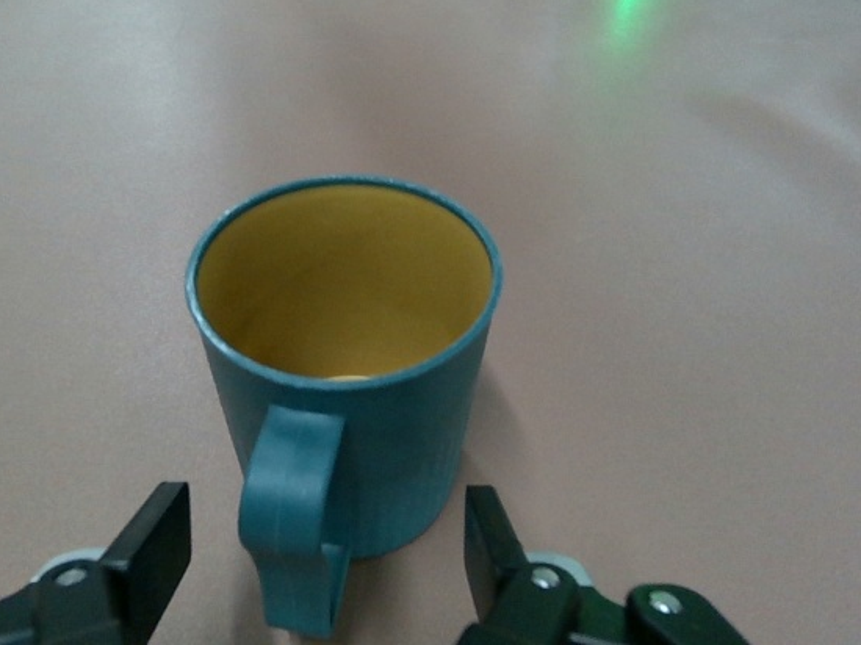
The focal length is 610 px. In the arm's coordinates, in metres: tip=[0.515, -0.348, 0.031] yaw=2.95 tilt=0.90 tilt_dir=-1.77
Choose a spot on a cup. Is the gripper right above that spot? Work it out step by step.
Cup: at (345, 291)
Spot straight below the gripper: (326, 505)
Gap right in the picture ≈ 0.004 m
Gap up in the picture ≈ 0.069 m
Picture right, in the arm's axes = (cos(yaw), sin(yaw)) = (cos(2.95), sin(2.95)) = (-0.982, 0.190)
Picture up, in the arm's axes = (-sin(yaw), cos(yaw)) = (-0.190, -0.982)
Move = gap right · picture right + gap up · picture up = 0.004 · (-0.982, 0.190) + 0.069 · (-0.190, -0.982) = (-0.017, -0.067) m
New position = tip + move = (0.515, -0.348) + (-0.017, -0.067) = (0.498, -0.415) m
Length of the move = √((-0.017)² + (-0.067)²) = 0.069 m
Lined up (within 0.02 m)? 0.069 ≥ 0.02, so no
